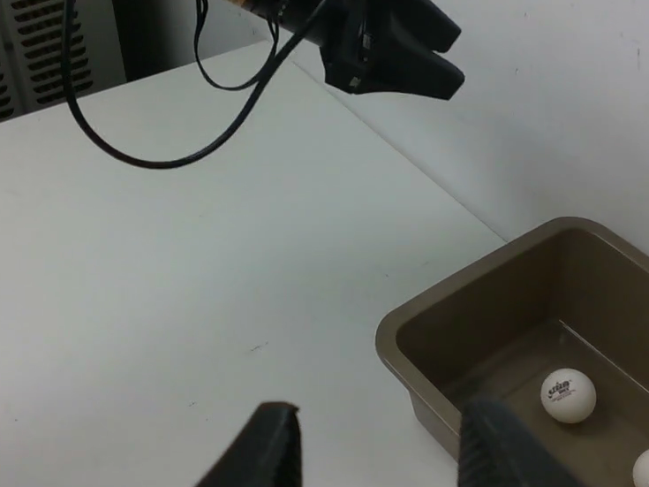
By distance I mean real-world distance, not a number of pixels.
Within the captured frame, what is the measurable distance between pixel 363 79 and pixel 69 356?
33.8 cm

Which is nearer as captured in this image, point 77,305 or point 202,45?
point 77,305

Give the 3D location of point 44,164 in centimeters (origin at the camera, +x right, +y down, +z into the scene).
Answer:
(-28.2, -7.9, 82.4)

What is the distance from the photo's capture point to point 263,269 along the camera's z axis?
0.73 meters

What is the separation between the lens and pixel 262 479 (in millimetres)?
91

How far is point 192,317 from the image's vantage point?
0.69 metres

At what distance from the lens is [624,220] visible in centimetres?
63.4

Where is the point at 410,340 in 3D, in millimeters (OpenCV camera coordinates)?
(63, 71, 584)

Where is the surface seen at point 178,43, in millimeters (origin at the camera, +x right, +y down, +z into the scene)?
(-223, -307, 1247)

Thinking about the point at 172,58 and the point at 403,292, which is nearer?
the point at 403,292

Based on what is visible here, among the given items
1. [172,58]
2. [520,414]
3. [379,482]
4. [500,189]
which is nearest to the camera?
[379,482]

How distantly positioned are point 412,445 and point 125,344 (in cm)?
24.8

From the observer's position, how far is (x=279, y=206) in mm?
795

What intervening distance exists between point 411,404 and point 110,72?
0.77 meters

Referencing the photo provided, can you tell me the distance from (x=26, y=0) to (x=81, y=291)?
0.51 m

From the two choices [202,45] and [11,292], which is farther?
[202,45]

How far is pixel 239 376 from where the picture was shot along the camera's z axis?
2.112ft

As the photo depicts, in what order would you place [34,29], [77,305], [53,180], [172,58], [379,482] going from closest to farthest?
[379,482], [77,305], [53,180], [34,29], [172,58]

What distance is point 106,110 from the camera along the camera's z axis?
2.937ft

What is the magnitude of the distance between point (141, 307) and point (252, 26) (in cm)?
47.9

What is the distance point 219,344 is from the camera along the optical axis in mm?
667

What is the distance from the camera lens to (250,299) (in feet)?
2.31

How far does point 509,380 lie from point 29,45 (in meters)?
0.78
